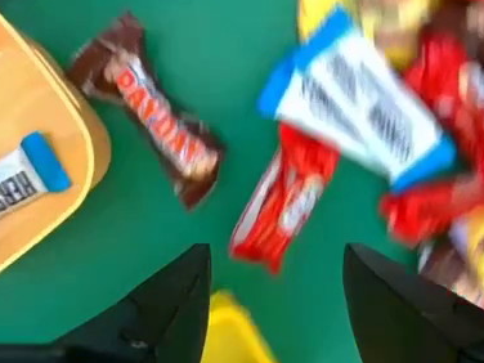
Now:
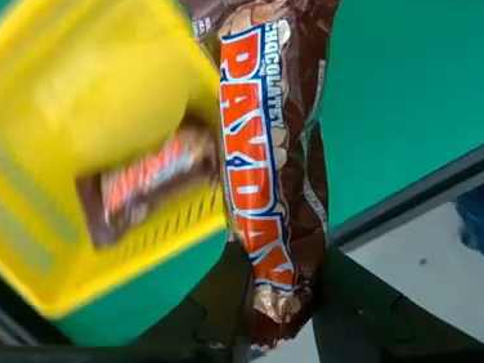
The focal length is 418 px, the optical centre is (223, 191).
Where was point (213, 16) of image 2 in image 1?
moved
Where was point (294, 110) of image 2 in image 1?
moved
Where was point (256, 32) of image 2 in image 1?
moved
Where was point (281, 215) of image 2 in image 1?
moved
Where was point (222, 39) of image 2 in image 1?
moved
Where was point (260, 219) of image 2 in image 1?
moved
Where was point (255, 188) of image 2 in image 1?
moved
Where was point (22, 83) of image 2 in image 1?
out of view
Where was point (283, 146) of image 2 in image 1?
moved
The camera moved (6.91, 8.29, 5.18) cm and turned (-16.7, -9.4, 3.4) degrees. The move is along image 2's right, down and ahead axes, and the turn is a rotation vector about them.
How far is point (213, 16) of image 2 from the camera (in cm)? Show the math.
Same point in image 1: it moved, so can't triangulate
Estimated depth ≈ 9.0 cm
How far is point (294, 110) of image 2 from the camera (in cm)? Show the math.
Same point in image 1: it moved, so can't triangulate
Estimated depth ≈ 8.5 cm
